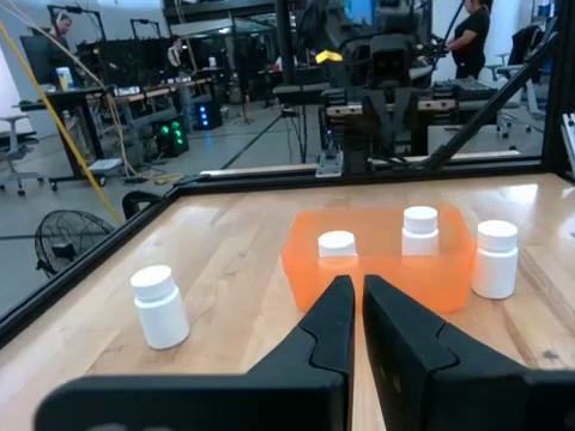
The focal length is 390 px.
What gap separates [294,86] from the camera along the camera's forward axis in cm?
135.0

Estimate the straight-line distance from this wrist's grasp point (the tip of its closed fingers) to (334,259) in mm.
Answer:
248

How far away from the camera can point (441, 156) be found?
0.699m

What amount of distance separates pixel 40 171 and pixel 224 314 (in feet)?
15.272

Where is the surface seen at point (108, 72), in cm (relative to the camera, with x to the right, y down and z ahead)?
(-163.3, -131.4, 369.2)

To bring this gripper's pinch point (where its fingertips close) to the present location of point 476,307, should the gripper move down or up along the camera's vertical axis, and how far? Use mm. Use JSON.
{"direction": "down", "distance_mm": 69}

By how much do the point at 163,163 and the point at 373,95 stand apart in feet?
12.423

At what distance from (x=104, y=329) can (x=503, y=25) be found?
16.615 feet

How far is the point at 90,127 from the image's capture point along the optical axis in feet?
12.630

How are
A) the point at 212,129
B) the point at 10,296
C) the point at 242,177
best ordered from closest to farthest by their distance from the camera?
1. the point at 242,177
2. the point at 10,296
3. the point at 212,129

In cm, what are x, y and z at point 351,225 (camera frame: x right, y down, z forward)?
(7.6, 1.2, 45.0)

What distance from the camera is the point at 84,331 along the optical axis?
417 millimetres

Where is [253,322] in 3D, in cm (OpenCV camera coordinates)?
(-3.3, 10.7, 38.9)

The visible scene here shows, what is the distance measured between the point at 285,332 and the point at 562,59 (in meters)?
0.631

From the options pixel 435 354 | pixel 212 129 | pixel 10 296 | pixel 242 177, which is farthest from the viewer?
pixel 212 129

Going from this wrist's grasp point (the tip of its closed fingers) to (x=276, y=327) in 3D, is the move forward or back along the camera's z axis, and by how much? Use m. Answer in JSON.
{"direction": "forward", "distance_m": 0.270}

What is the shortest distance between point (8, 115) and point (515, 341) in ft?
16.299

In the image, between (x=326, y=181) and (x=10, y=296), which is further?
(x=10, y=296)

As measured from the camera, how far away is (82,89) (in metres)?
3.685

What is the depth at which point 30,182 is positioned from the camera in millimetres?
4459

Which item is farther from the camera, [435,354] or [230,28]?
[230,28]

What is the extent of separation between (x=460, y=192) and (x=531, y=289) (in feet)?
0.963

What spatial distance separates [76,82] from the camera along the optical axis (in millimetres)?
3765

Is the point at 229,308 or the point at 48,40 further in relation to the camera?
the point at 48,40

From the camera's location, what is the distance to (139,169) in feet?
13.355

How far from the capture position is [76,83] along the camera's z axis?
3765 millimetres

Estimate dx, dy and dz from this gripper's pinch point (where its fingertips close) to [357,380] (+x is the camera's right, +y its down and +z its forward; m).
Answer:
(0.037, 0.110, 0.193)
